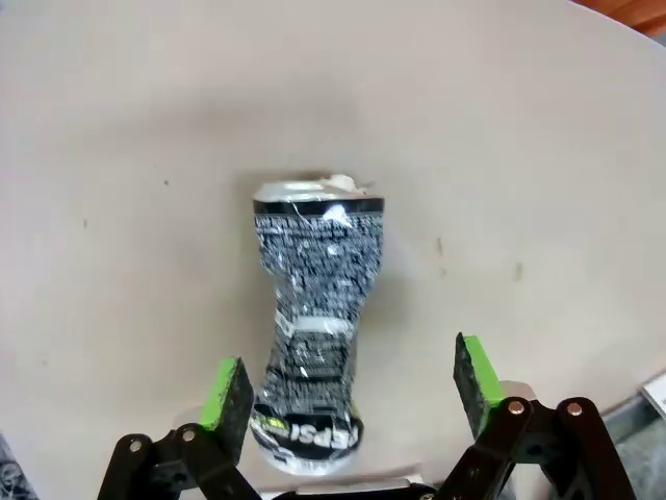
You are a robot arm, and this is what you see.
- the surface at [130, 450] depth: 8 centimeters.
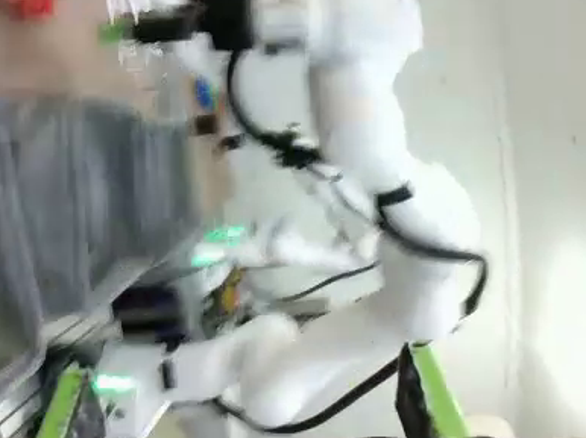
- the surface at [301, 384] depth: 89 centimeters.
